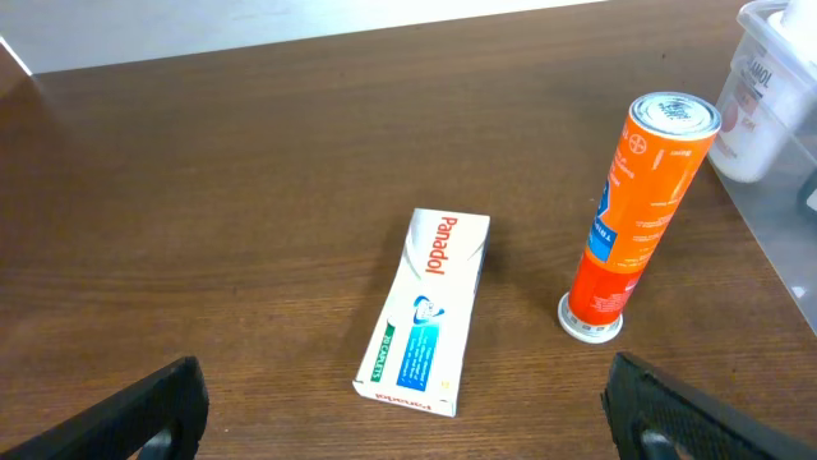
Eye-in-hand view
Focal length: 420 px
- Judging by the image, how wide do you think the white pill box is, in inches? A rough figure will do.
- Approximately 2 in.
